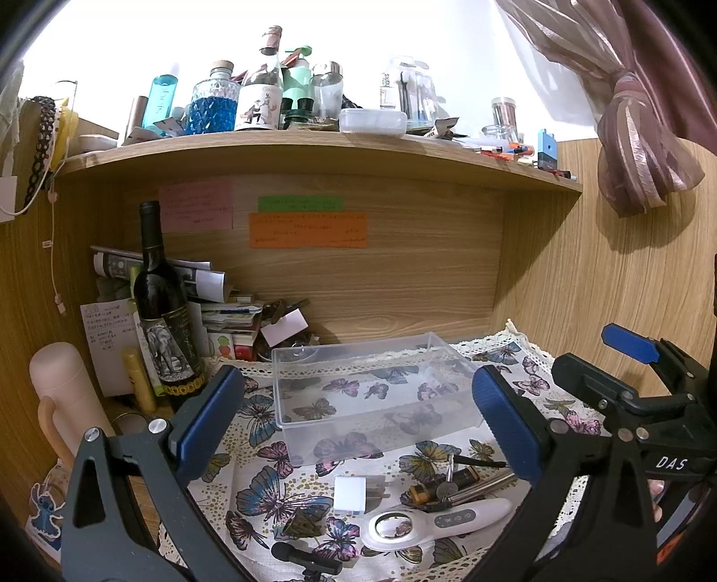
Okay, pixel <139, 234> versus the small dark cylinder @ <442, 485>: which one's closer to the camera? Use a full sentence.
Between pixel <139, 234> and the small dark cylinder @ <442, 485>, the one closer to the camera is the small dark cylinder @ <442, 485>.
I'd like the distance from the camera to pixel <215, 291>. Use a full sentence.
From the viewpoint of this photo, pixel <215, 291> is 34.1 cm away.
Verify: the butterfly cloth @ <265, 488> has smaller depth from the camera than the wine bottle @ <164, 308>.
yes
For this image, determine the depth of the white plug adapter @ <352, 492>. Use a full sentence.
The scene depth at the white plug adapter @ <352, 492> is 20.0 cm.
